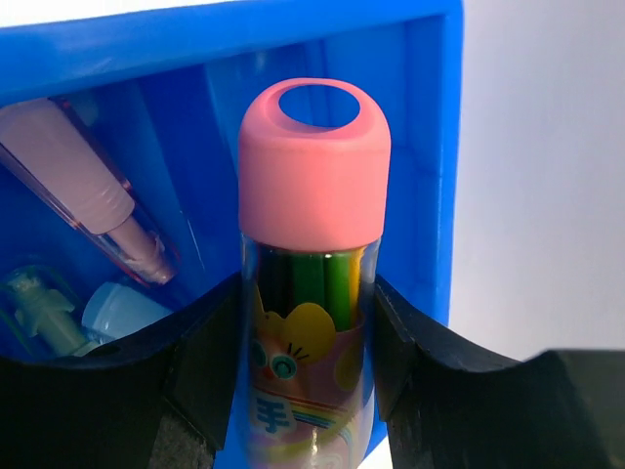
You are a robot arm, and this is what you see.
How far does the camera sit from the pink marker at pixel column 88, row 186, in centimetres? 13.3 cm
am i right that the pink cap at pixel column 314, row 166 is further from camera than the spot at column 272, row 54 no
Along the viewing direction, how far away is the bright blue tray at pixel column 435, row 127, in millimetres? 146 mm
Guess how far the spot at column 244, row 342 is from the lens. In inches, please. 4.9 in
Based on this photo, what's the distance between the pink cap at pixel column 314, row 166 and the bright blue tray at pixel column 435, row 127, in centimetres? 7.3 cm
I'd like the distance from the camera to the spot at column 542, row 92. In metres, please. 0.228 m
